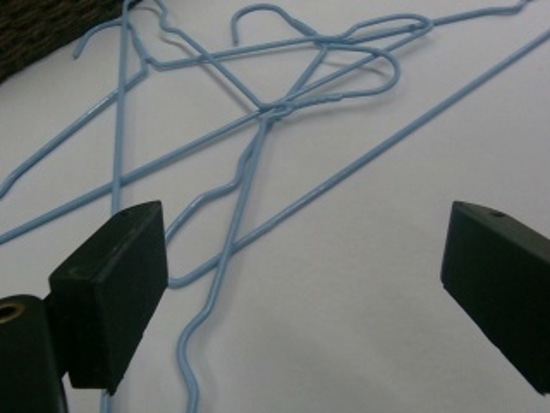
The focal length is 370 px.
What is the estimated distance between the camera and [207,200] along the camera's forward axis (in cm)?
22.6

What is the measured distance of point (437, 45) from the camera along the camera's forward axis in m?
0.29

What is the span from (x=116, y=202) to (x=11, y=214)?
0.231 ft

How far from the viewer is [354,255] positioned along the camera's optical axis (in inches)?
7.78

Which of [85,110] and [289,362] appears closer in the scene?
[289,362]

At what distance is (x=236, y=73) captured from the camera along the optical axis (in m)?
0.29

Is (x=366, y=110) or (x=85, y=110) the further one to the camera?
(x=85, y=110)

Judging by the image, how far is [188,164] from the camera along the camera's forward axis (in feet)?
0.80

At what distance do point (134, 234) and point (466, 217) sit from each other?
76 millimetres

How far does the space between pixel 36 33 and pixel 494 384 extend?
39.9 cm

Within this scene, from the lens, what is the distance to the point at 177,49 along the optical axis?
1.038 ft

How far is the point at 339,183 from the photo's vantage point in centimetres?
22.4

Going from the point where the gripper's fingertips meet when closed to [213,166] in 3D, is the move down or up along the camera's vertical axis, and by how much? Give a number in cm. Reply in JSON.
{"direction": "up", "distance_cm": 3.2}

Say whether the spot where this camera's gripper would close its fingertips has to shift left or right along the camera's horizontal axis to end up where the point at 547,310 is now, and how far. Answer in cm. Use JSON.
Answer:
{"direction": "right", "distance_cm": 4.3}

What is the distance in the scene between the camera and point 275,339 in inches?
6.97

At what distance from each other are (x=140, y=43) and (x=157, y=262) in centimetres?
29.6

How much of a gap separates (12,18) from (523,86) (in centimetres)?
38.7

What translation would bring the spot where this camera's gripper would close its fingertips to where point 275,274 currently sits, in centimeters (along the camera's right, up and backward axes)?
(-0.7, -2.9, -8.3)

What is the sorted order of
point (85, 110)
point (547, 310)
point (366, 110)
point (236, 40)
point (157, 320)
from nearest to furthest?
point (547, 310), point (157, 320), point (366, 110), point (85, 110), point (236, 40)

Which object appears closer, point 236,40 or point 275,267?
point 275,267

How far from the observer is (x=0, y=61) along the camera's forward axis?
301mm

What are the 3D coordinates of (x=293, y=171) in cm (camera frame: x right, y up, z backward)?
(1.1, 2.2, -23.2)

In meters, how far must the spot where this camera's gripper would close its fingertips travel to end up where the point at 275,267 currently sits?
0.09

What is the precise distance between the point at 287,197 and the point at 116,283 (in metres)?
0.16

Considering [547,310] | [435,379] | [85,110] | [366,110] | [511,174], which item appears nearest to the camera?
[547,310]

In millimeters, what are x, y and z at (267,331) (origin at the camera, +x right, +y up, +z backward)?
(-4, -60, -180)

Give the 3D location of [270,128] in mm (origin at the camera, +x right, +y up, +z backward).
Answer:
(-3, 53, -255)
